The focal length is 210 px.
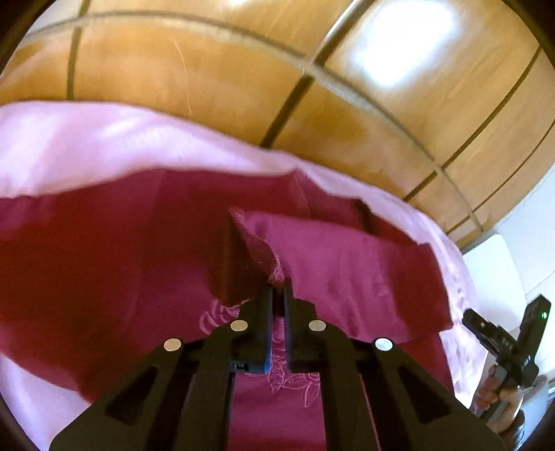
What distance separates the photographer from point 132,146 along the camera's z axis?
152 mm

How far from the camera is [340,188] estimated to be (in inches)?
11.17

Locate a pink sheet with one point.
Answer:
(70, 146)

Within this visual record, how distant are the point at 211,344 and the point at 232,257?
70 mm

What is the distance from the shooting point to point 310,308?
3.42 inches

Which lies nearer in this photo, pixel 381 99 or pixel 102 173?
pixel 102 173

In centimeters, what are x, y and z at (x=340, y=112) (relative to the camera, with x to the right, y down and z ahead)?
(10.0, -19.5, 29.7)

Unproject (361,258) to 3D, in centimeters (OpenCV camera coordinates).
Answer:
(7.2, 2.2, 17.6)

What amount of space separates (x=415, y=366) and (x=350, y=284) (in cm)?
11.1

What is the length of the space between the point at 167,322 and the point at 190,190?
9.2cm

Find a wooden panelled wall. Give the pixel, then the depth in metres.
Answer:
(214,79), 0.237 metres

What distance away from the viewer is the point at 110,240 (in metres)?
0.103

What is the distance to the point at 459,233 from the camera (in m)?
0.661

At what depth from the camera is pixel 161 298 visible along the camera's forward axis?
0.101 metres

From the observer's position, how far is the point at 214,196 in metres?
0.152

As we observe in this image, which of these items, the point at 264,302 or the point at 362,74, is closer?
the point at 264,302

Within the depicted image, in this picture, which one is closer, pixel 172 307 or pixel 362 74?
pixel 172 307

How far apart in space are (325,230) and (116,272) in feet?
0.483

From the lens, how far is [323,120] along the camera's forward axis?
30.8 cm
